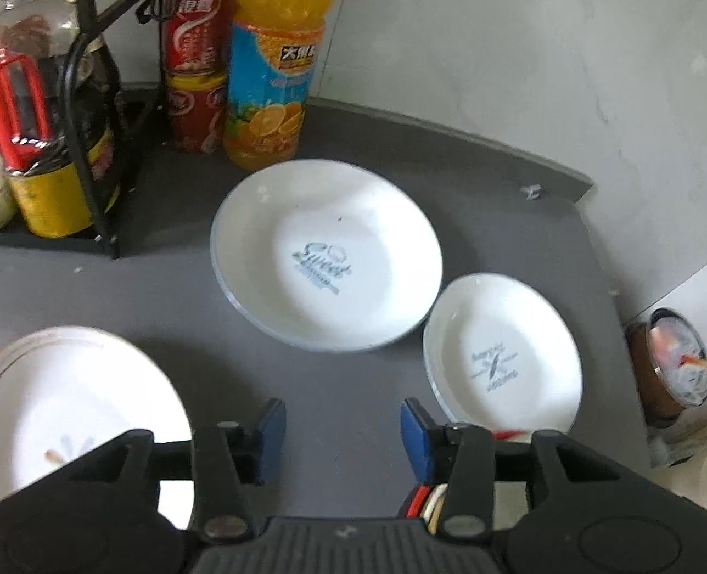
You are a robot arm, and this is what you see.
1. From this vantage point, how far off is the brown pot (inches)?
24.5 inches
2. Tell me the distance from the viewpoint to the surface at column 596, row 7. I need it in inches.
12.2 inches
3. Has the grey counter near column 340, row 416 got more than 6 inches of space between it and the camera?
yes
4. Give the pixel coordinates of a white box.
white box not visible
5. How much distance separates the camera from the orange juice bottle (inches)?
11.7 inches
